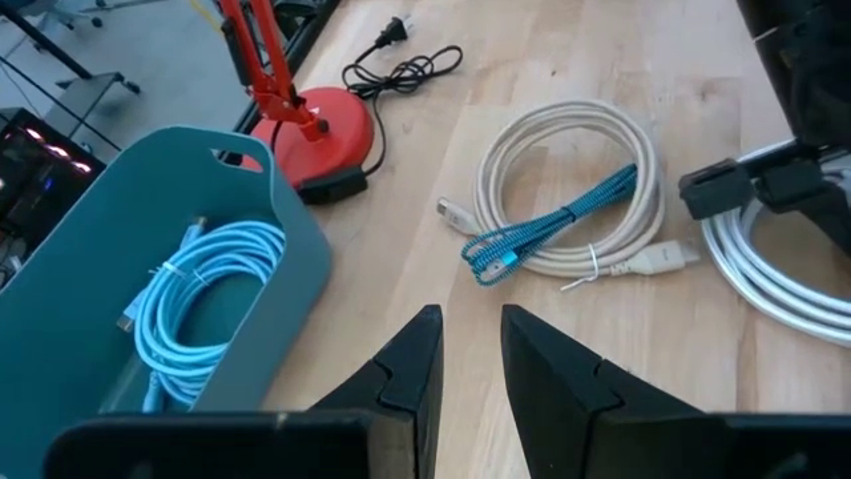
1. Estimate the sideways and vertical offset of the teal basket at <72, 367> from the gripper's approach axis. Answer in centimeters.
31.3 cm to the left and 16.6 cm down.
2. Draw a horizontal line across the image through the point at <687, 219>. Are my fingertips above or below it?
Below.
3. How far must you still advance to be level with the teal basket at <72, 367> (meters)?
About 0.206 m.
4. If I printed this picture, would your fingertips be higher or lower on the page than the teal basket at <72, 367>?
Higher.
